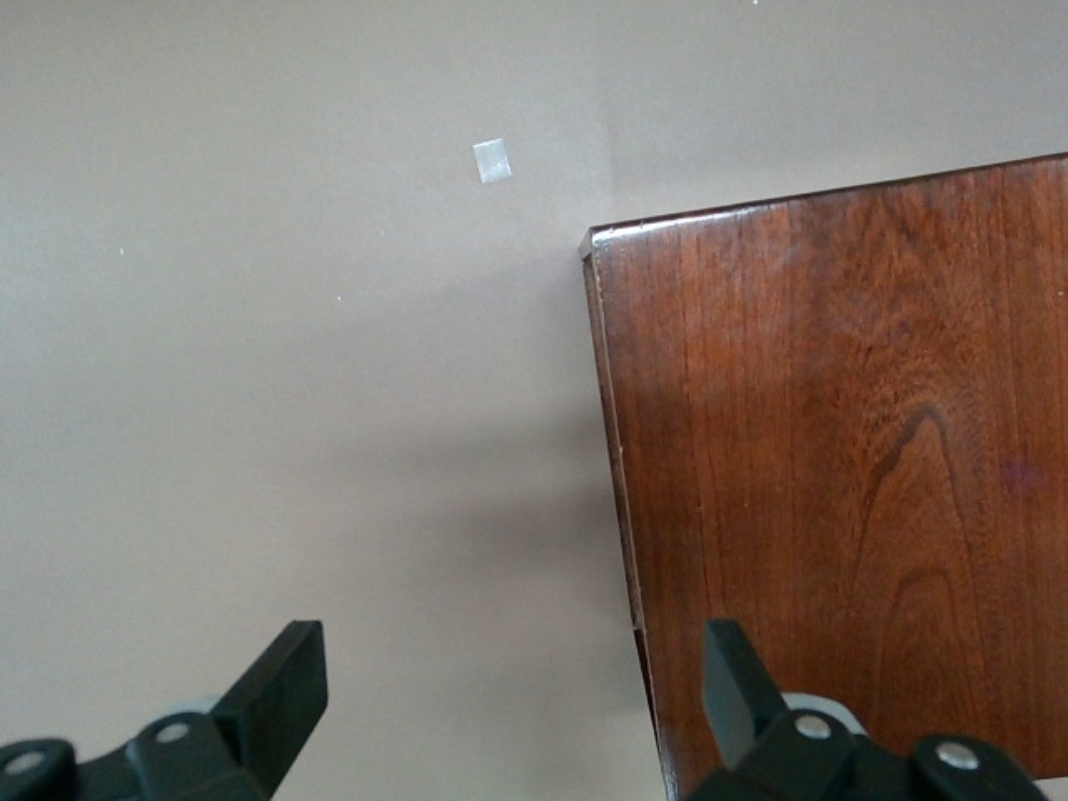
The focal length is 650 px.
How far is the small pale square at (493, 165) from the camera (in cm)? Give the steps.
True size ≈ 3.1 cm
Endpoints: (487, 141), (498, 181)
Apparent size = sqrt((498 - 487)^2 + (181 - 141)^2) = 41 px
Depth = focal length * true size / apparent size = 650 * 3.1 / 41 = 49.1 cm
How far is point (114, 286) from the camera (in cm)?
52.4
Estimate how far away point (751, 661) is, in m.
0.128
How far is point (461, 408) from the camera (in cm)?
53.8
